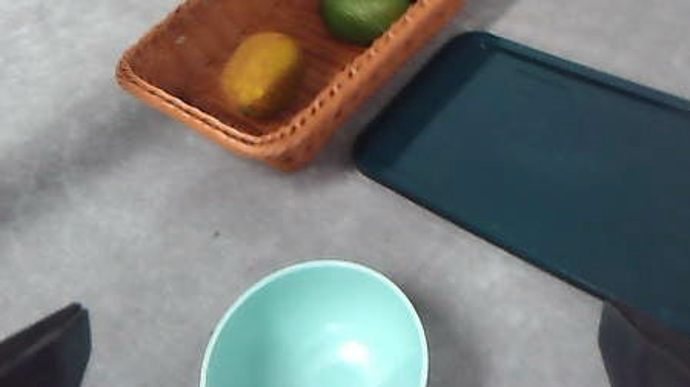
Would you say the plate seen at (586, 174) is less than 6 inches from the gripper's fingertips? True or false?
False
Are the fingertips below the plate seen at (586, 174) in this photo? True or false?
True
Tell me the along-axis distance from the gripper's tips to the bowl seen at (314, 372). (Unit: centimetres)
23.6 centimetres
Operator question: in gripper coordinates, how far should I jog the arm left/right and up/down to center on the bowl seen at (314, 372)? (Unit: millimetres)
18 millimetres to the left, 198 millimetres down
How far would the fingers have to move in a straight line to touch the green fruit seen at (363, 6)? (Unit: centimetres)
43.5 centimetres
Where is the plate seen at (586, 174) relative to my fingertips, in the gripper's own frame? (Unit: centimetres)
15.9 centimetres to the right, 10.3 centimetres down, 31.6 centimetres forward
